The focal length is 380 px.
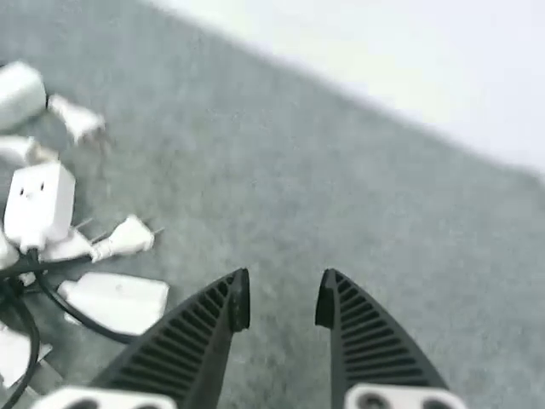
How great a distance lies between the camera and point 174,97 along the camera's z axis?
0.322m

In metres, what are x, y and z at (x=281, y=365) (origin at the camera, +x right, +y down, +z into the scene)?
(0.001, 0.106, 0.253)

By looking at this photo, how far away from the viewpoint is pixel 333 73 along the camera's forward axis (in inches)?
16.91

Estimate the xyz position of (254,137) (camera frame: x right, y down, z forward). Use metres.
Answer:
(-0.023, -0.059, 0.337)

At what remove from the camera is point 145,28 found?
1.133ft

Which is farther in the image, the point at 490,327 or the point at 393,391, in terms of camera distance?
the point at 490,327

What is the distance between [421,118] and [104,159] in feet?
1.126

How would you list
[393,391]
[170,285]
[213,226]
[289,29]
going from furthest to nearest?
[289,29] > [213,226] > [170,285] > [393,391]

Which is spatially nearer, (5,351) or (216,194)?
(5,351)

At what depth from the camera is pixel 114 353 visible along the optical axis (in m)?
0.218

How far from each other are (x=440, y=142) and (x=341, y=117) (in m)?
0.139

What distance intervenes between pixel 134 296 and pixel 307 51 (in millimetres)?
317

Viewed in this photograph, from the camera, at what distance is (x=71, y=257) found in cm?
22.3

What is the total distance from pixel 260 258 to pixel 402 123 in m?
0.261

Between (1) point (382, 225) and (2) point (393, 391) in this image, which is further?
(1) point (382, 225)

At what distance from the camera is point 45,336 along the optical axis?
0.678ft

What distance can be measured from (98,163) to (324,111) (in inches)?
8.89

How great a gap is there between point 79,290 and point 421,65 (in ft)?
1.215

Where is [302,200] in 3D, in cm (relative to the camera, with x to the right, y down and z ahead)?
(1.9, -0.4, 32.6)

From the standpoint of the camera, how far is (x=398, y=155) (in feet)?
1.354

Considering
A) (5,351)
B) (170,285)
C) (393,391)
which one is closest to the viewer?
(393,391)

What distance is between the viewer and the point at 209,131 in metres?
0.319

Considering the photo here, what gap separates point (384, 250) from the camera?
1.111 ft
